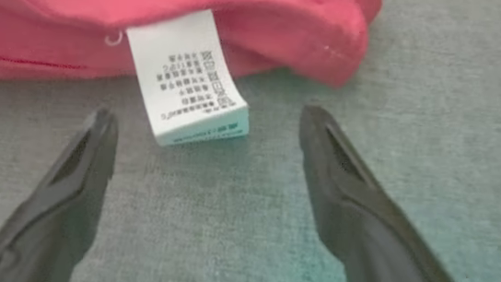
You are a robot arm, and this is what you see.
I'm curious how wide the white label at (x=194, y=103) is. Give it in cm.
2.5 cm
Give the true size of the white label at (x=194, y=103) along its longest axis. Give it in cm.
3.5 cm
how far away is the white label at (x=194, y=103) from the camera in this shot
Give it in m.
0.121 m
